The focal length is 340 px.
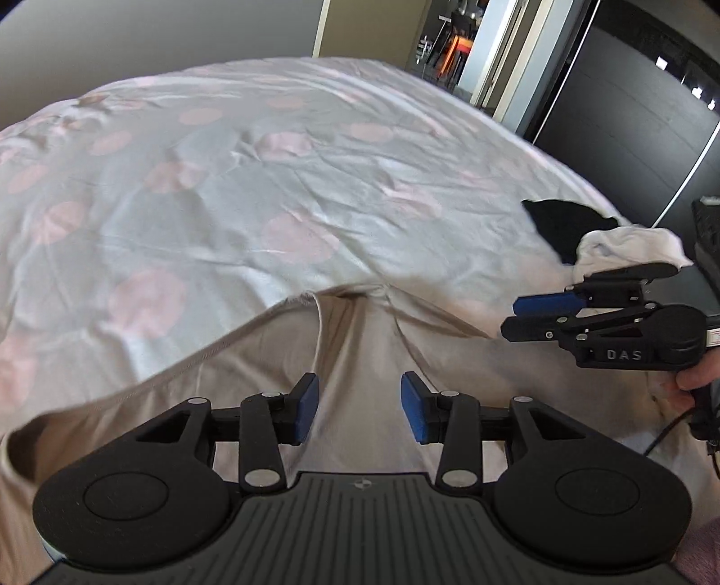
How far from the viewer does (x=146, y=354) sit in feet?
0.669

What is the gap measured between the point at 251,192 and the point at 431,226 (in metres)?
0.201

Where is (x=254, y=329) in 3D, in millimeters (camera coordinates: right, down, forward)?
(-78, 22, 237)

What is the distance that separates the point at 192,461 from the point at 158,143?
0.467 m

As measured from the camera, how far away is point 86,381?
0.576 feet

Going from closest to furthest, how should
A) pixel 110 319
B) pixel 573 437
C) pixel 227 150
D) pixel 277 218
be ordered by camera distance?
pixel 573 437 < pixel 110 319 < pixel 277 218 < pixel 227 150

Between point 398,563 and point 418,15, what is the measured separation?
226.1 cm

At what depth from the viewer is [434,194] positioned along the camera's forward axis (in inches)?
15.83

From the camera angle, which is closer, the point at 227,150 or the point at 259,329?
the point at 259,329

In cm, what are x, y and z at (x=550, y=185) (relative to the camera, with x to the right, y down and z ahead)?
(37.0, -22.5, 55.3)

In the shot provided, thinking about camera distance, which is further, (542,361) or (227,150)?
(227,150)

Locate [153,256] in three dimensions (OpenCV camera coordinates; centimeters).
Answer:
(-18.5, -3.9, 25.6)

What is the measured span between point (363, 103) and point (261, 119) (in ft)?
0.730

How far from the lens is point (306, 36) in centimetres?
125.3

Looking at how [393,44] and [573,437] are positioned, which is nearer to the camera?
[573,437]

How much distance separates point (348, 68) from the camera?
2.487 feet

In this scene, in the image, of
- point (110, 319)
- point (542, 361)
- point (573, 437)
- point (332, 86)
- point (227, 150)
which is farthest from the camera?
point (332, 86)

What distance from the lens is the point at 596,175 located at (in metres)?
1.261

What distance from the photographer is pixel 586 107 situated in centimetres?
114.2

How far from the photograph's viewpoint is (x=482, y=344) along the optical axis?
0.277 m

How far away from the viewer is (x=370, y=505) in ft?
0.175

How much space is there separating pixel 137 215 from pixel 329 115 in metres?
0.352

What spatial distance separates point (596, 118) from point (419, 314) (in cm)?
163.4
